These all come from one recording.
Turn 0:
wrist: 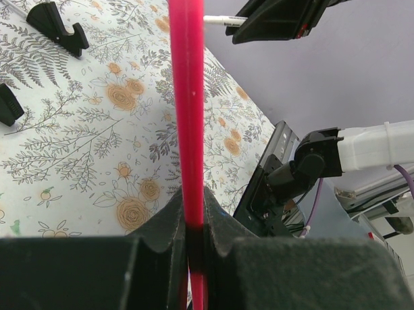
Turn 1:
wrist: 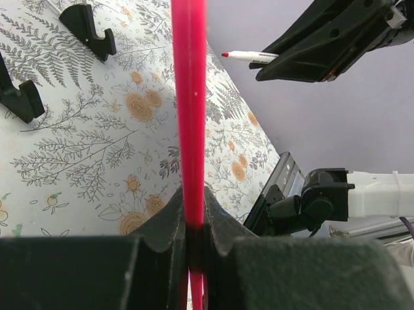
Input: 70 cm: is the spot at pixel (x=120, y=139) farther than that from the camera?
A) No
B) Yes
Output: A)
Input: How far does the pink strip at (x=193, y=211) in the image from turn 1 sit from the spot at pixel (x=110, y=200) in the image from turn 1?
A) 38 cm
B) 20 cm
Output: B)
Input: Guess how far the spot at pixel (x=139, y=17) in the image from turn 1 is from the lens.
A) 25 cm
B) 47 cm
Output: B)
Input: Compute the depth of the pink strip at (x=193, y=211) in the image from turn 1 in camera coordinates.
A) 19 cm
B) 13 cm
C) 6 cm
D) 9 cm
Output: D)
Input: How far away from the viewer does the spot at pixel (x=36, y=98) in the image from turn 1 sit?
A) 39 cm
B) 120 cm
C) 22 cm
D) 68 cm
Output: C)
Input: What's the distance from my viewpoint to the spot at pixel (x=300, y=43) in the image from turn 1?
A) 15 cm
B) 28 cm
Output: B)
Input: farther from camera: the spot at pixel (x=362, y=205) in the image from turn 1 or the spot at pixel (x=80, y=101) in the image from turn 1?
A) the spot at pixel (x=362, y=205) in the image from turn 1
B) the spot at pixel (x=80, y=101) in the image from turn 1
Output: A)
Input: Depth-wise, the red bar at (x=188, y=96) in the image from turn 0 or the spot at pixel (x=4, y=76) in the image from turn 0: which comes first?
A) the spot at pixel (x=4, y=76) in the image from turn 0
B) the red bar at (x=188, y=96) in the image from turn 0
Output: B)
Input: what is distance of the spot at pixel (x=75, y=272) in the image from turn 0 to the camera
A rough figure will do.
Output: 3 cm
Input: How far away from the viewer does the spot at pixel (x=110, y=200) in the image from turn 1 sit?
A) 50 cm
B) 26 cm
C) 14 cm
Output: B)
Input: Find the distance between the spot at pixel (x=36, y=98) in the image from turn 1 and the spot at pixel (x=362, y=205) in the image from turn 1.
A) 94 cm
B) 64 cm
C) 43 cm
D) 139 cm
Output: C)
